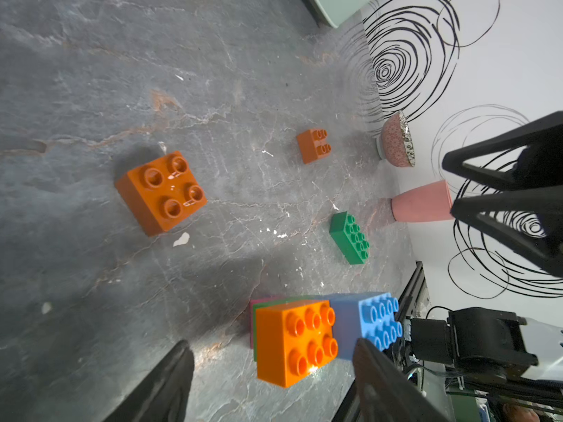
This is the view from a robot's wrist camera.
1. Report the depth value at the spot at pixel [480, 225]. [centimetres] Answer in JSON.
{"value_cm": 17.7}
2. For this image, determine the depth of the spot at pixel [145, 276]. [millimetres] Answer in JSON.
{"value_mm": 121}
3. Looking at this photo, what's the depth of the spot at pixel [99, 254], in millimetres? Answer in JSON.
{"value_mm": 107}
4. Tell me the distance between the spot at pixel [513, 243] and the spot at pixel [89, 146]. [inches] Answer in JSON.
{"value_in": 10.6}
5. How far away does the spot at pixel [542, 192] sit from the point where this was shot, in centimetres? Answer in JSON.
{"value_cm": 15.1}
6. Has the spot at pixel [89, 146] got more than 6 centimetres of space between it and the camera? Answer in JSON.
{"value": true}
